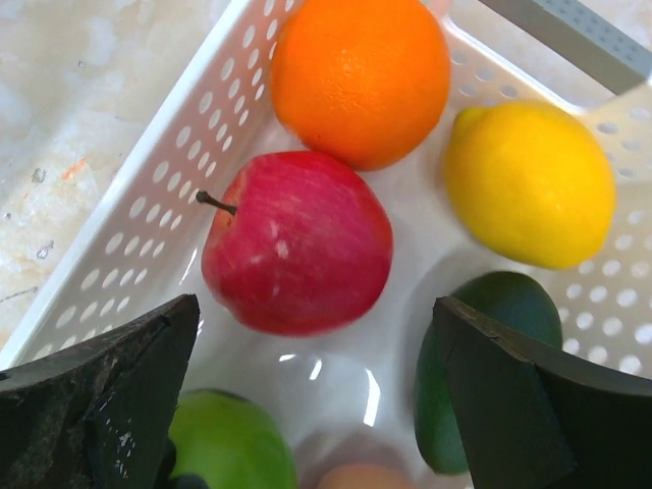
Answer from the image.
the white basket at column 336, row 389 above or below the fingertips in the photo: below
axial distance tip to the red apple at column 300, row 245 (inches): 0.4
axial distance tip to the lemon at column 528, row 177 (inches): 1.8
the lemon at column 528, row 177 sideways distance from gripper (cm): right: 8.7
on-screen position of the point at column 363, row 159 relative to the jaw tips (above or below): above
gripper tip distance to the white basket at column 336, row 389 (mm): 86
